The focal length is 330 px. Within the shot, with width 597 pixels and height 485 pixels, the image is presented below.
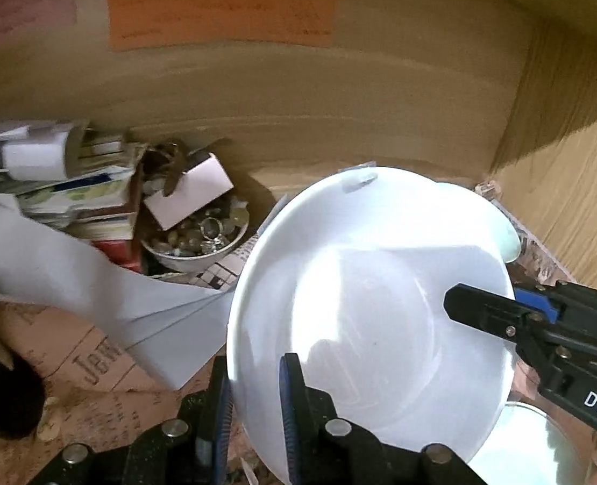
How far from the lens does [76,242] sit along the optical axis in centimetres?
18.3

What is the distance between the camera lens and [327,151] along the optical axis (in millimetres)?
371

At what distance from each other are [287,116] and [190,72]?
0.109m

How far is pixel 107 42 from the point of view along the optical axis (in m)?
0.208

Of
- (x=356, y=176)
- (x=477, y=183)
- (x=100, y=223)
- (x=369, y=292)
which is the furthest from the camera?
(x=477, y=183)

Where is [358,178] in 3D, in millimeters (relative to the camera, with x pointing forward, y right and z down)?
(139, 26, -28)

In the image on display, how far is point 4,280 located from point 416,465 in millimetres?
233

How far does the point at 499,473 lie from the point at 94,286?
350 millimetres

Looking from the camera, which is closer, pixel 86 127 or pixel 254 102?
pixel 86 127

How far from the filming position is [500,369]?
0.459ft

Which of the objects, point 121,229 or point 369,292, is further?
point 121,229

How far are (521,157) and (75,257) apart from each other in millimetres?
555

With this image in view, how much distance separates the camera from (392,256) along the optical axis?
0.166 metres

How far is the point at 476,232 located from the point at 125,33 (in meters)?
0.294

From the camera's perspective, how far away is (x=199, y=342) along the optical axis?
244mm

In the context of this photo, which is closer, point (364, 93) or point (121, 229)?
point (121, 229)

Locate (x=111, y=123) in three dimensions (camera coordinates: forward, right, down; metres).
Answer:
(0.257, -0.169, -0.116)

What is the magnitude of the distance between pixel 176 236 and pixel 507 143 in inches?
19.13

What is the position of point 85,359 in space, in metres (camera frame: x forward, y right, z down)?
(0.183, -0.146, 0.079)

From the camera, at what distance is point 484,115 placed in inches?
15.74

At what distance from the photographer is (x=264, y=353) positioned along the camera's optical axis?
0.130m

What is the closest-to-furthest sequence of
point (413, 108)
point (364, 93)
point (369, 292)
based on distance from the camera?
point (369, 292), point (364, 93), point (413, 108)

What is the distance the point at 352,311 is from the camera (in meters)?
0.158
